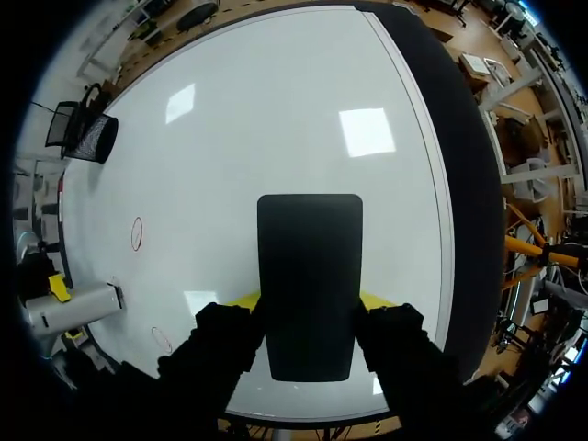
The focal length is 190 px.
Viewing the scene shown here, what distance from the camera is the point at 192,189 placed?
0.16 m

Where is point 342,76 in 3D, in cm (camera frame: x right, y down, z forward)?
(3.5, -13.7, 14.5)

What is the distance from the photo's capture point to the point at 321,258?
9.6cm

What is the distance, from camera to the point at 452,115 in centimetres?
13.8

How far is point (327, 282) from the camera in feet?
0.32

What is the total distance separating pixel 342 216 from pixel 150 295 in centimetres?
25.3

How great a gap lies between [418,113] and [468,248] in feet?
0.47

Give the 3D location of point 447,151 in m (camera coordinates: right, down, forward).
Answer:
(0.138, -0.067, 0.141)

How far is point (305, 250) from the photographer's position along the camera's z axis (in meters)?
0.10

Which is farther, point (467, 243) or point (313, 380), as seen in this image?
point (467, 243)

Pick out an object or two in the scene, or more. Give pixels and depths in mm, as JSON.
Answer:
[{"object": "board", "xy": [310, 266], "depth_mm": 96}]

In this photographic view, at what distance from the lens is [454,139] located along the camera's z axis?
0.14m

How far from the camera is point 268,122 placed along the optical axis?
15.3 centimetres

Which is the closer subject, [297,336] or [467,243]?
[297,336]

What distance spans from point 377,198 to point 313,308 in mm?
99

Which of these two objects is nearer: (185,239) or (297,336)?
(297,336)

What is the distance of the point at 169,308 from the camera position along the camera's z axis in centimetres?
17.3
